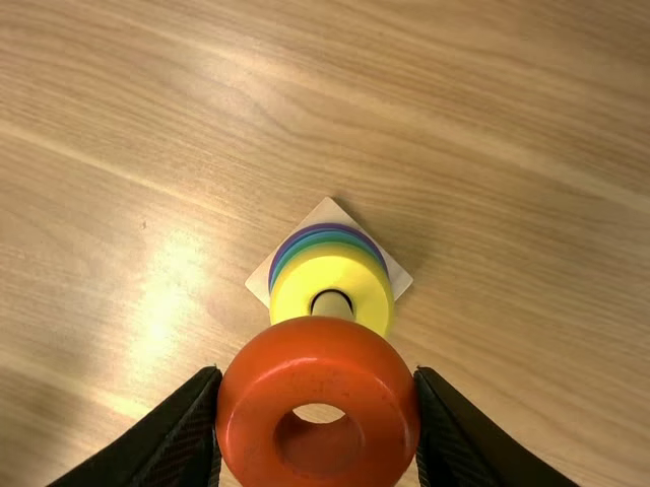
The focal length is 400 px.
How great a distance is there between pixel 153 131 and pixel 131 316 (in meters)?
0.138

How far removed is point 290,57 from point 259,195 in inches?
4.06

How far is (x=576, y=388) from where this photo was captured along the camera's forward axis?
286 millimetres

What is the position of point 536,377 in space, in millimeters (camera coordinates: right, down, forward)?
(160, 97, 286)

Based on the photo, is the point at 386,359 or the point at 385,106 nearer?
the point at 386,359

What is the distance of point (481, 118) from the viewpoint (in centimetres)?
28.2

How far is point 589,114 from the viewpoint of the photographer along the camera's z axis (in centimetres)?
28.0

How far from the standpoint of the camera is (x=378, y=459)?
0.078m

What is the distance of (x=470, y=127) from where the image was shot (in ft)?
0.928

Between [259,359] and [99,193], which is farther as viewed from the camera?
[99,193]

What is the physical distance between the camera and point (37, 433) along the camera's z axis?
0.972 ft

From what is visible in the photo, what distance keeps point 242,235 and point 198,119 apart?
0.092m

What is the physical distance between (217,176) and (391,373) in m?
0.241

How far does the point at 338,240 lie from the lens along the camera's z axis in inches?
7.92

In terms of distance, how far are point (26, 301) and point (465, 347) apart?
0.330 meters

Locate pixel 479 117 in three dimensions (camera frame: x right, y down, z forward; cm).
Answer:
(11.6, -9.3, 28.2)

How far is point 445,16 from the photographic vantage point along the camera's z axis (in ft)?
0.923

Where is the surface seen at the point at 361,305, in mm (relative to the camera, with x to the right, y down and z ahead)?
(20, 28, 183)

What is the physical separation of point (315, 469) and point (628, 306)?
0.304m

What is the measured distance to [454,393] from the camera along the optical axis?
0.079 m

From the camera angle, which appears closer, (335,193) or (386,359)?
(386,359)
